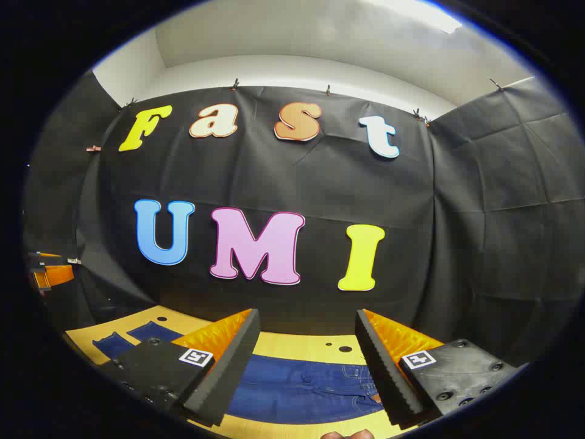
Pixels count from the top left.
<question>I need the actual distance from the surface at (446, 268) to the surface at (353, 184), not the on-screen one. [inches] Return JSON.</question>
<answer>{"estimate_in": 22.0}</answer>
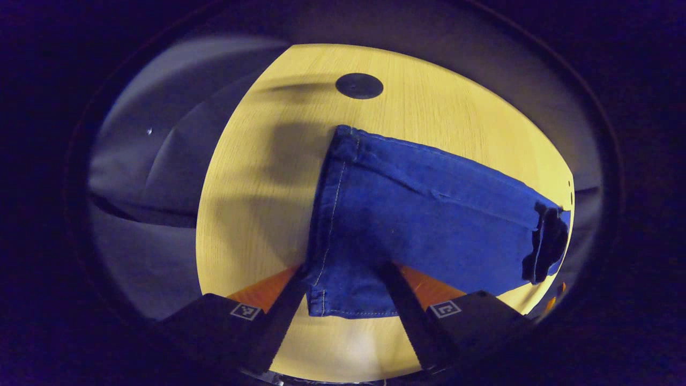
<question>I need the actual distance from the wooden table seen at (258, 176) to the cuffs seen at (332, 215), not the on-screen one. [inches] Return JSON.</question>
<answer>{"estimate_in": 3.4}</answer>
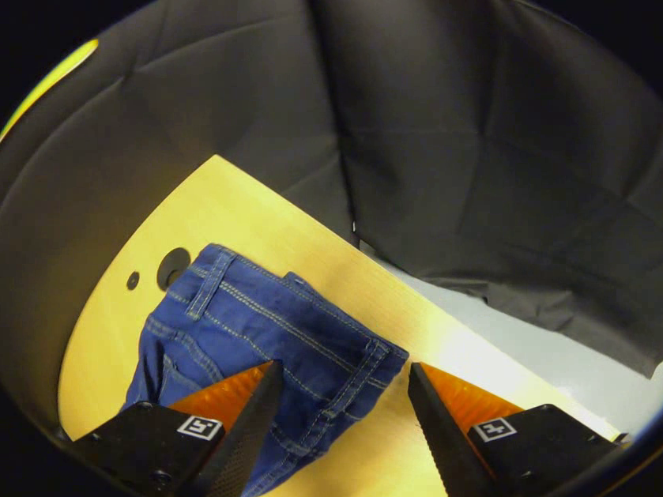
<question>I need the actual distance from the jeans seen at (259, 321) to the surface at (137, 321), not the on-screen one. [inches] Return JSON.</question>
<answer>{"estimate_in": 7.2}</answer>
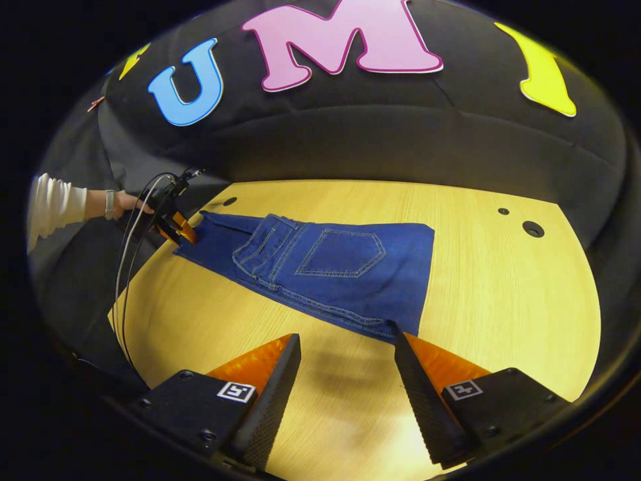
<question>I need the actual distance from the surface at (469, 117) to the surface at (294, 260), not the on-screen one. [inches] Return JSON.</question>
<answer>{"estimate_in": 17.7}</answer>
